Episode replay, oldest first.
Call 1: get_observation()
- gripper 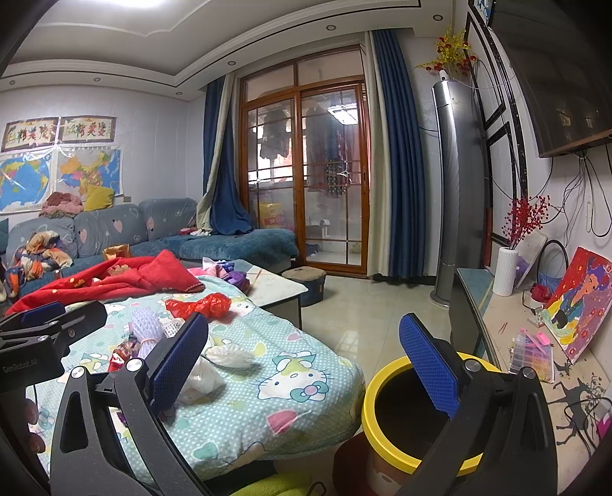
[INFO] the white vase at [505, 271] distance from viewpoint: 2.3 ft
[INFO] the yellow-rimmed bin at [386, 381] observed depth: 1.1 ft
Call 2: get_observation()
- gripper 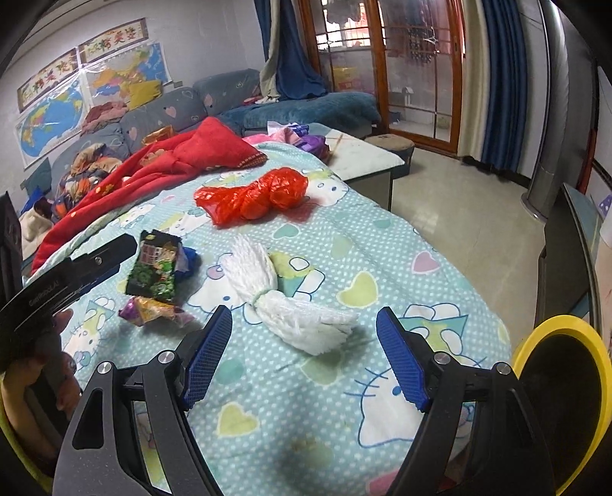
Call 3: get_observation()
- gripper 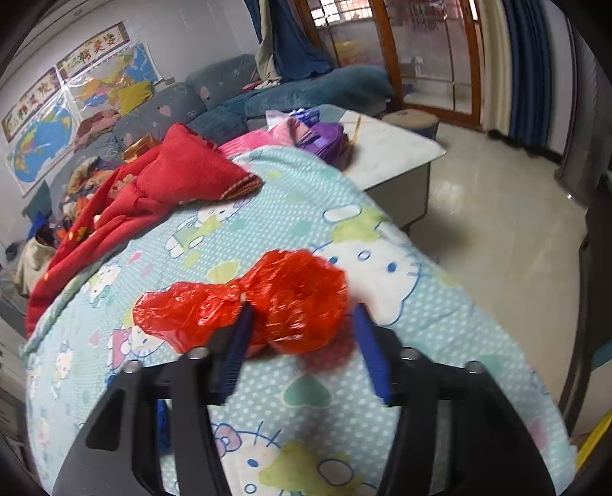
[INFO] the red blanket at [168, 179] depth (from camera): 0.9 ft
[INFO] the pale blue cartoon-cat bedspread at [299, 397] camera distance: 0.4 ft
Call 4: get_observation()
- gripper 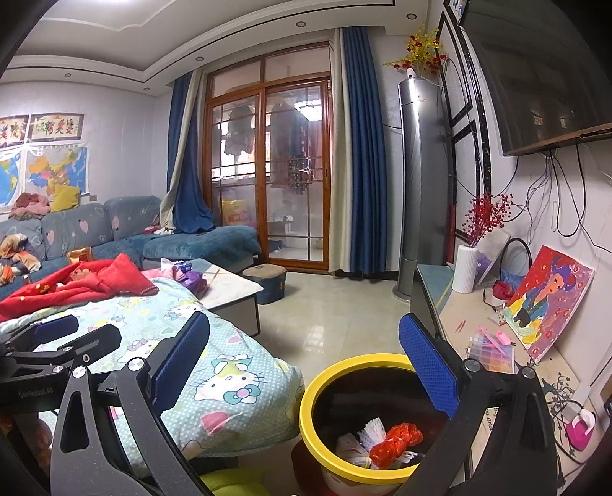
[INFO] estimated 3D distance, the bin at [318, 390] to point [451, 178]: 6.1 ft
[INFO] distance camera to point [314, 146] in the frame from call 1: 8.3 ft
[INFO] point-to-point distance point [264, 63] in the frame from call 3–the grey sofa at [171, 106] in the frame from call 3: 3.3 ft
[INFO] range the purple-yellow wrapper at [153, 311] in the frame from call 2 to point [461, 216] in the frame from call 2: 4.5 ft
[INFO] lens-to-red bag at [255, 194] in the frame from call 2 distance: 0.9 ft
